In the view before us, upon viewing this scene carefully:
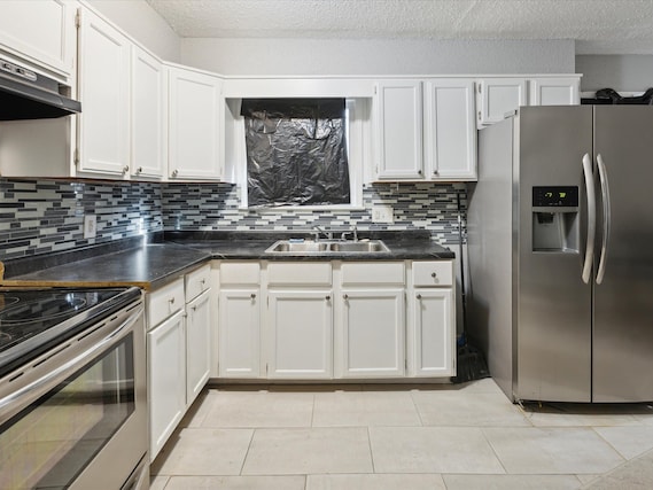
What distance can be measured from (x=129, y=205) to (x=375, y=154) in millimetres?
1639

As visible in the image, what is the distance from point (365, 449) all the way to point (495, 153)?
72.5 inches

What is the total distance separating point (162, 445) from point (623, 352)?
2.40 meters

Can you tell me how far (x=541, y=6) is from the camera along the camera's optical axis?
9.26 ft

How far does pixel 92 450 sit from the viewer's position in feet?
4.62

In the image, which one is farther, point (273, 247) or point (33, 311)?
point (273, 247)

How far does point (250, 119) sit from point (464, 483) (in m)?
2.67

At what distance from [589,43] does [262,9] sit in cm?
246

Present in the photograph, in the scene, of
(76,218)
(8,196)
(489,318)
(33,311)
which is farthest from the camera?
(489,318)

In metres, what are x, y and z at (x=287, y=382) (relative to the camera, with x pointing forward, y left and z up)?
(2.89, 0.25, -0.87)

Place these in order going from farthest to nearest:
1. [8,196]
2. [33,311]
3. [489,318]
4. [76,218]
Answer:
[489,318] > [76,218] > [8,196] > [33,311]

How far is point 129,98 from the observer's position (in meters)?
2.31

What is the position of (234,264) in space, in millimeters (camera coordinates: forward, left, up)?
(2767, 552, -118)

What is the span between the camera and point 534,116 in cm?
243

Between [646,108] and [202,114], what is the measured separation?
8.48 ft

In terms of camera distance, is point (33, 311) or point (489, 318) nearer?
point (33, 311)

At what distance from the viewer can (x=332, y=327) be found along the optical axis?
277 centimetres

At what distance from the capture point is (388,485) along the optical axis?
1.88 m

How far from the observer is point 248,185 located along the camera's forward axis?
3405 mm

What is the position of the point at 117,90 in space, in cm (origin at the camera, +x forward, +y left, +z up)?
(218, 98, 73)

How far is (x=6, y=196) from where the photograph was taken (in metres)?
1.90

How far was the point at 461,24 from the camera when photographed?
10.2 ft

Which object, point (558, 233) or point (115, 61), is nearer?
point (115, 61)
